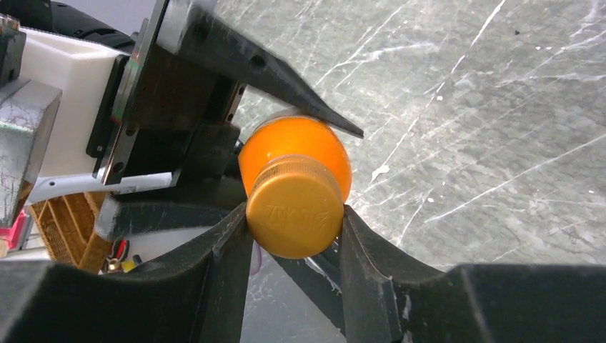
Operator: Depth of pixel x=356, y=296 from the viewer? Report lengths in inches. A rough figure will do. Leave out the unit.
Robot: 3
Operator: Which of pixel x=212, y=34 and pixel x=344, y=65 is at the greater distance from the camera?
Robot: pixel x=344, y=65
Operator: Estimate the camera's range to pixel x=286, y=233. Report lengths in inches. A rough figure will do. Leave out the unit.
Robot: 5
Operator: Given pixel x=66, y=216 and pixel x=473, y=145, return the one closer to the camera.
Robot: pixel x=473, y=145
